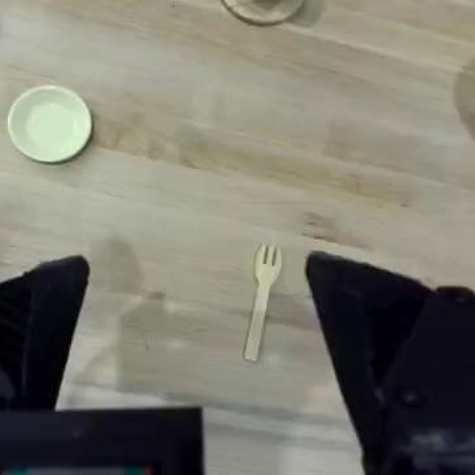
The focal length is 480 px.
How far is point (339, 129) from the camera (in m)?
0.518
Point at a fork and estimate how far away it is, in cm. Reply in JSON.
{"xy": [268, 256], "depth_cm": 47.8}
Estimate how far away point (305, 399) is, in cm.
45.9
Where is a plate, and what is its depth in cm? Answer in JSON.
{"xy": [50, 123], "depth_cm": 47.7}
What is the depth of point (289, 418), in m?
0.453
